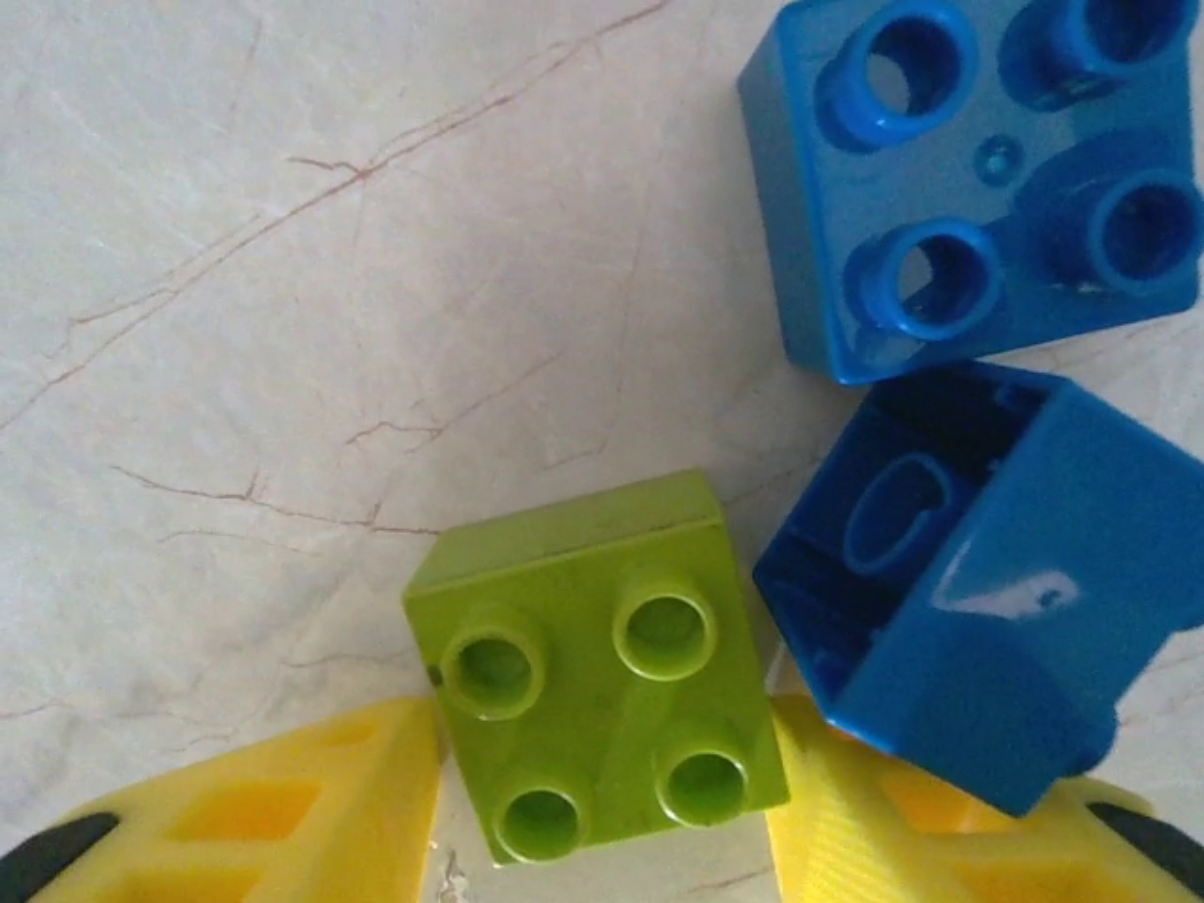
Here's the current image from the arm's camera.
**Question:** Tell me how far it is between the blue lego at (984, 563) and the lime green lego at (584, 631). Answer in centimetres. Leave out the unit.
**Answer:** 3.4

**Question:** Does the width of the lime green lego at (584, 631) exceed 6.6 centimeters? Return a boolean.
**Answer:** False

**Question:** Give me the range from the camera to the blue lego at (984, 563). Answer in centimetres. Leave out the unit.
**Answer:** 5.4

